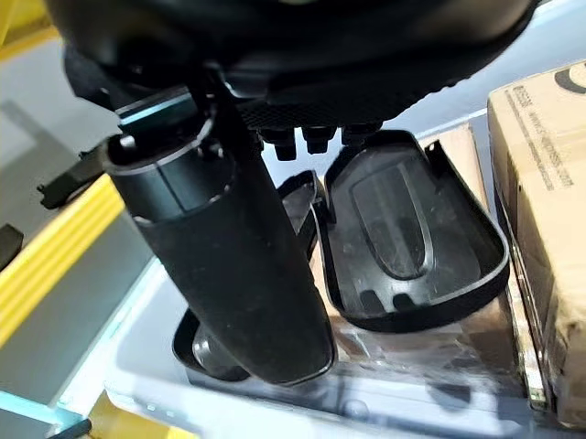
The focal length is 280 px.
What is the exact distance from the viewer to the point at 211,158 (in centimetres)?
6.0

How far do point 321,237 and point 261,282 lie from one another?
0.788 ft

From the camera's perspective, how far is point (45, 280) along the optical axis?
0.388 m

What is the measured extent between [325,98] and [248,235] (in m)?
0.037

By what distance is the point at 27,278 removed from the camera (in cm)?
37.1

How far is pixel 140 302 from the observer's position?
0.336 m

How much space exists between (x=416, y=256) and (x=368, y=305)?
6.0 cm

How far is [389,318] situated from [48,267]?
0.457 metres

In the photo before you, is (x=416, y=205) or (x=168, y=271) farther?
(x=416, y=205)

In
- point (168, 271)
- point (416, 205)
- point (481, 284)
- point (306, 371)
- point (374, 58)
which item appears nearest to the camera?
point (374, 58)

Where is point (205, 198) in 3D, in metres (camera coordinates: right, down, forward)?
(-0.020, -0.007, 0.062)

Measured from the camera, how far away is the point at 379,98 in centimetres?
6.3

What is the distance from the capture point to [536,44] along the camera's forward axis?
295 millimetres

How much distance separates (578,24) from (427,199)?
24.0 cm

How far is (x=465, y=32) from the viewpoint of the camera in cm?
4.6

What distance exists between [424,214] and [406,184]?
0.163ft

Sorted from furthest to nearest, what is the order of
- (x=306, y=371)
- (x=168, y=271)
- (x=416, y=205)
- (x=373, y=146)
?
1. (x=373, y=146)
2. (x=416, y=205)
3. (x=306, y=371)
4. (x=168, y=271)

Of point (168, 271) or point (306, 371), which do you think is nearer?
point (168, 271)

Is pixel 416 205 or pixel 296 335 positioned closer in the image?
pixel 296 335

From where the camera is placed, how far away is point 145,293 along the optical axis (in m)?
0.345

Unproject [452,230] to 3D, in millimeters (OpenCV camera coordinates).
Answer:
(135, 2, 234)

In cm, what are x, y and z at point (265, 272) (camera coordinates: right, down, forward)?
(-0.8, 1.2, 7.7)

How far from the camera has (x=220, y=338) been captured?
0.086 meters
